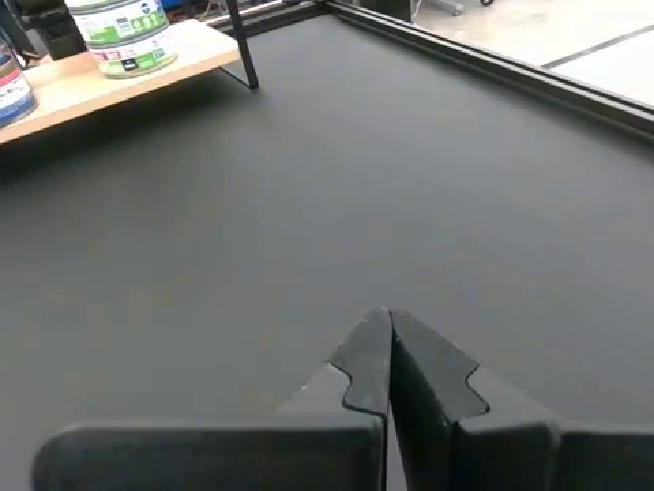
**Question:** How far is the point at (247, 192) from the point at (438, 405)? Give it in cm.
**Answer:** I get 30.4 centimetres.

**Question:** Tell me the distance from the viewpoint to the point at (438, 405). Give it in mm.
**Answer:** Somewhere near 64 millimetres.

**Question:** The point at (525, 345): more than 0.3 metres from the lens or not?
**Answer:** no

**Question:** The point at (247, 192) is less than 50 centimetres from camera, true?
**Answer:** yes

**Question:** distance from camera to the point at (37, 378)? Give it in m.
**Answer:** The depth is 0.249 metres.

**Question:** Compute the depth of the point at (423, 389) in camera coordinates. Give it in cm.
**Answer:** I'd say 7.2 centimetres.

